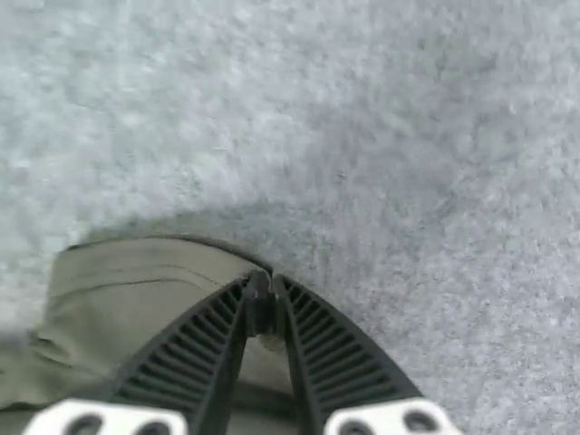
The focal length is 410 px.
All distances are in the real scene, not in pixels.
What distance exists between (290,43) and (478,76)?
0.08 meters

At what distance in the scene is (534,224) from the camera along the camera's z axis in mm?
175

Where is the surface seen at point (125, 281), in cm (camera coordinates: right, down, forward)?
(-6.1, 2.6, 15.7)

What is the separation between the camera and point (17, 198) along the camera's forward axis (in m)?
0.16

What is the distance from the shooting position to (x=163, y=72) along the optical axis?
16.0 cm

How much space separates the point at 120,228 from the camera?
0.17 m

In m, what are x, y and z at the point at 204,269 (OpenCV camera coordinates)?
(-0.031, 0.022, 0.157)

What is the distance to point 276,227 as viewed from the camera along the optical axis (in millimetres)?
171

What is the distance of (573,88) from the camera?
16.7 cm

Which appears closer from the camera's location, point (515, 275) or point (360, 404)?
point (360, 404)

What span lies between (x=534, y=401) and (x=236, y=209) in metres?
0.16

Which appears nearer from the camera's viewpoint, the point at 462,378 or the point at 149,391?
the point at 149,391

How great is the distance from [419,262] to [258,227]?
0.07 meters

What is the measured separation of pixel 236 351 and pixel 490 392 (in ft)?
0.46

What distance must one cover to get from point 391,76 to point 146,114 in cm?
9.8

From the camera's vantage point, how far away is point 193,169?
0.545 ft

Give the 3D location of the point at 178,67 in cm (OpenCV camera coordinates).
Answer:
(-4.2, -5.6, 16.0)

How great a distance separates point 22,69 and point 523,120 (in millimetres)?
198

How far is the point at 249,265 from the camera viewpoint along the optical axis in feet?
0.52

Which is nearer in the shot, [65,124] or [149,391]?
[149,391]

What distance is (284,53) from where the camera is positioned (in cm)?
16.1
